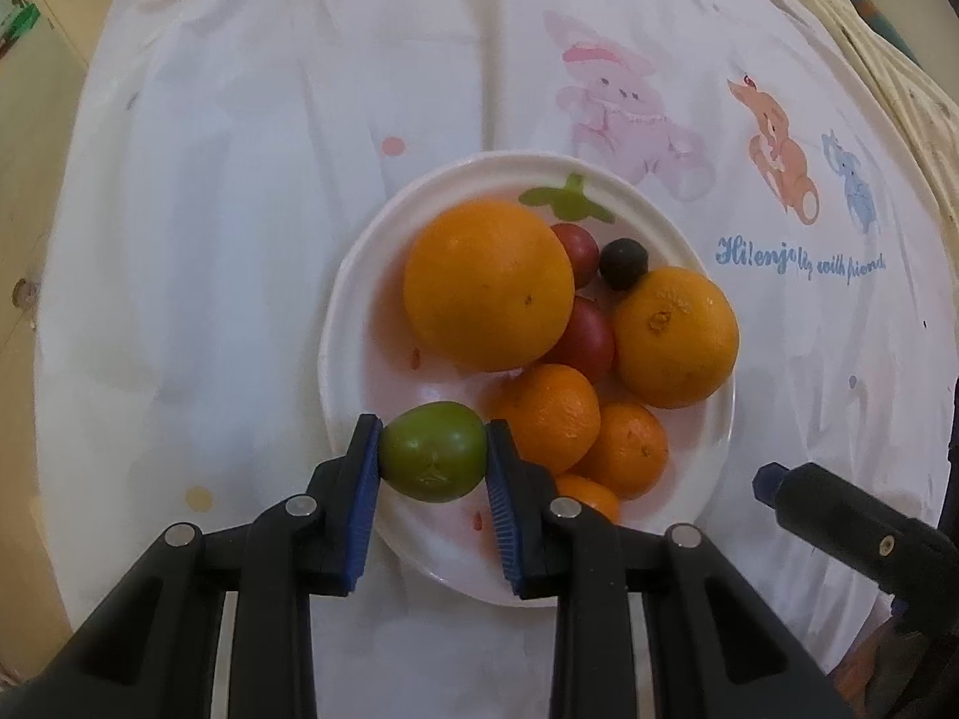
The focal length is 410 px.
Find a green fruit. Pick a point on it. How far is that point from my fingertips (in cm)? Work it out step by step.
Where the fingertips would meet: pixel (430, 433), depth ≈ 13.1 cm
Green fruit: pixel (432, 461), depth ≈ 10.6 cm
Ahead = object depth - fingertip depth = 10.6 - 13.1 = -2.5 cm
Right of the fingertips ≈ 0.1 cm
Down from the fingertips ≈ 0.1 cm
Straight-line distance = sqrt(ahead^2 + right^2 + down^2) = sqrt((-2.5)^2 + 0.1^2 + 0.1^2) = 2.5 cm
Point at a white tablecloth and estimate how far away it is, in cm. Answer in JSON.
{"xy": [270, 166], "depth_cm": 16.0}
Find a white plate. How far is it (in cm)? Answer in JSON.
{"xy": [356, 272], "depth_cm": 14.8}
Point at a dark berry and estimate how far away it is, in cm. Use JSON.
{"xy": [625, 262], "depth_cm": 16.0}
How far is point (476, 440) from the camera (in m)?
0.110
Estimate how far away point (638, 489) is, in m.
0.143
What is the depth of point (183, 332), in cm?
13.2
